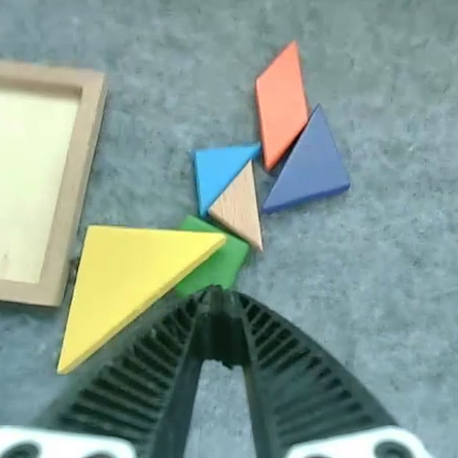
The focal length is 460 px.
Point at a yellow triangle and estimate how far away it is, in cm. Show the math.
Location: (131, 267)
Endpoints: (86, 237), (145, 308)
Size in the image = sqrt((145 - 86)**2 + (308 - 237)**2) = 92 px
Physical size ~ 4.3 cm
Distance = focal length * physical size / size in the image = 460 * 4.3 / 92 = 21.5 cm
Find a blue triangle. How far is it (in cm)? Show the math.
Location: (314, 174)
Endpoints: (288, 156), (347, 188)
Size in the image = sqrt((347 - 288)**2 + (188 - 156)**2) = 67 px
Physical size ~ 3.3 cm
Distance = focal length * physical size / size in the image = 460 * 3.3 / 67 = 22.7 cm
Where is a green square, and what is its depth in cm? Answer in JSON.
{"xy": [219, 270], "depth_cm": 21.4}
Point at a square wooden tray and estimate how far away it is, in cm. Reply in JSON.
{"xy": [5, 131], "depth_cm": 23.6}
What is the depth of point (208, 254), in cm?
20.7
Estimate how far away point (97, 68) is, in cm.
25.0
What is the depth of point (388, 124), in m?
0.246
